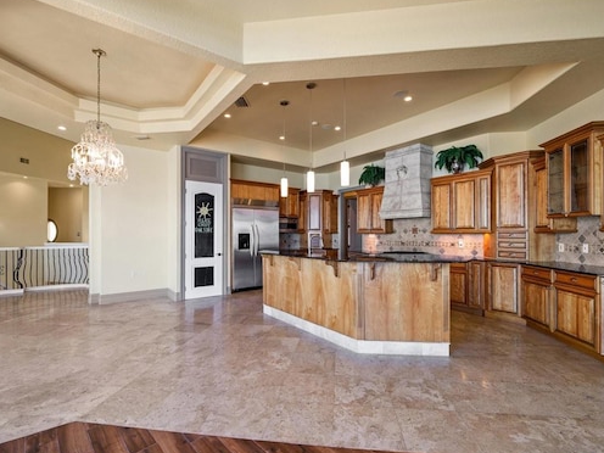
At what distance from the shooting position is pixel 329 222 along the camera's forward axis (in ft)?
26.3

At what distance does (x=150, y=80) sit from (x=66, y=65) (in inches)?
36.0

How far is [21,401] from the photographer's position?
2.40 meters

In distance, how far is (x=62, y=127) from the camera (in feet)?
16.1

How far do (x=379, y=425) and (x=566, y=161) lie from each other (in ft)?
12.5

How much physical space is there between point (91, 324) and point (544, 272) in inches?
243

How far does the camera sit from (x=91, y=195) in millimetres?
5703

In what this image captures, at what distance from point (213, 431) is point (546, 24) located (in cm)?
414

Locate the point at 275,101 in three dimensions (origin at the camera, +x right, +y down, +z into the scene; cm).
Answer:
(-42, -198, 476)

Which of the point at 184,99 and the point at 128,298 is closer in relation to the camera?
the point at 184,99

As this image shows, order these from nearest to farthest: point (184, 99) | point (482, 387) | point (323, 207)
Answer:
point (482, 387), point (184, 99), point (323, 207)

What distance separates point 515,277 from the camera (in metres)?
4.43

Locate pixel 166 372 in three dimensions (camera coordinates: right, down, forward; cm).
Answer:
(-129, 137, 287)

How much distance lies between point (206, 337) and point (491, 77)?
5.04m

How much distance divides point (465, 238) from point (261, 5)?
15.7ft

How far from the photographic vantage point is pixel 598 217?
11.8 feet

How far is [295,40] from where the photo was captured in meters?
2.86

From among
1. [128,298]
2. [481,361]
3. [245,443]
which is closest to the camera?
[245,443]

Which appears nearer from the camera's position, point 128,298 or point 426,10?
point 426,10

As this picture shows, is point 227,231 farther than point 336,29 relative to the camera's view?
Yes

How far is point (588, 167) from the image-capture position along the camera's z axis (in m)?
3.41

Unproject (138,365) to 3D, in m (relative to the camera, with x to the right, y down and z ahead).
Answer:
(-1.62, 1.38, 3.00)

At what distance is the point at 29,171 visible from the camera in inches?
291
